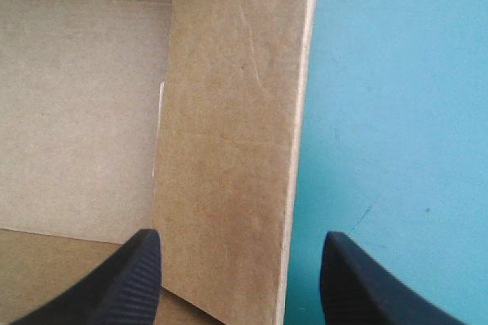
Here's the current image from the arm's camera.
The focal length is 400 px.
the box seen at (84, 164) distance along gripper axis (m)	0.141
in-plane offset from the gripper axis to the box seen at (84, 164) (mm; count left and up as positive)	[+101, -27]
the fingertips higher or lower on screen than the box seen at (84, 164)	lower
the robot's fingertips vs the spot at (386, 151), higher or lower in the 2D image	lower
